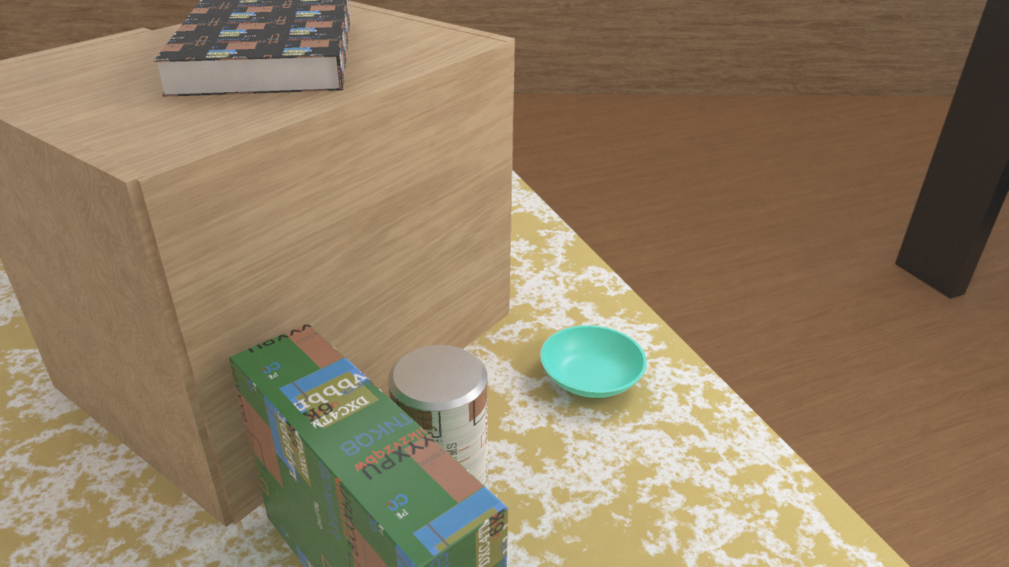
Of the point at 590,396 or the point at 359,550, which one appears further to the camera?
the point at 590,396

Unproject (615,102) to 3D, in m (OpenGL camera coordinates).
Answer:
(0.519, 0.847, -3.566)

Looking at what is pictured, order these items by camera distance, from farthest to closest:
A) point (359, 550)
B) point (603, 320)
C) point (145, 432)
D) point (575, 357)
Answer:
point (603, 320)
point (575, 357)
point (145, 432)
point (359, 550)

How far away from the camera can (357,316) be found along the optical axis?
61.4 cm

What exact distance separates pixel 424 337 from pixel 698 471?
0.27 meters

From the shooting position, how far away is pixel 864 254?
2.45 meters

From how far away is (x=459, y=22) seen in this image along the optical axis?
11.356 ft

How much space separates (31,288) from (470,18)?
121.69 inches

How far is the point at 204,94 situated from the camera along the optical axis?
53.6 centimetres

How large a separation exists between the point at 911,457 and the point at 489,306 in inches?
53.90

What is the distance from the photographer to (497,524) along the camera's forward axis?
400 millimetres

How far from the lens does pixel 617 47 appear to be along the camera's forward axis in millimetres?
3538

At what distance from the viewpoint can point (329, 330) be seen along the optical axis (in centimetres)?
59.3

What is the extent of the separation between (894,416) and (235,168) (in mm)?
1786

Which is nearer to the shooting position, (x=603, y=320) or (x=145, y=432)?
(x=145, y=432)

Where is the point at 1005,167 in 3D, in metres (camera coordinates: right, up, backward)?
(1.319, 0.306, -2.004)

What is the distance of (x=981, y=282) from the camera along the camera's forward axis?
2320 mm
